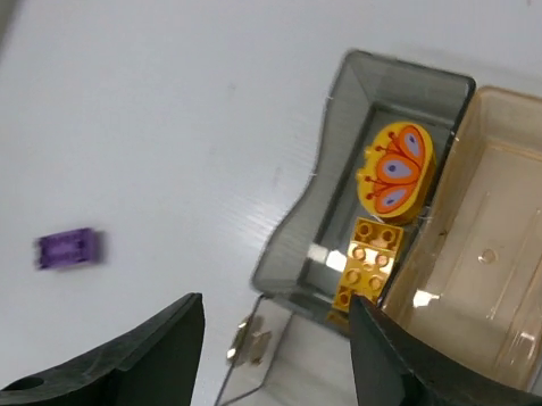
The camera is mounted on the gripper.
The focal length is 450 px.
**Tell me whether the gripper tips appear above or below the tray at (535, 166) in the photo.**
below

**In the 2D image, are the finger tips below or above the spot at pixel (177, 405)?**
above

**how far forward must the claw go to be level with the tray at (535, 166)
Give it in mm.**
roughly 144 mm

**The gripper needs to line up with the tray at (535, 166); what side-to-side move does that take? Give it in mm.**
right: 162 mm

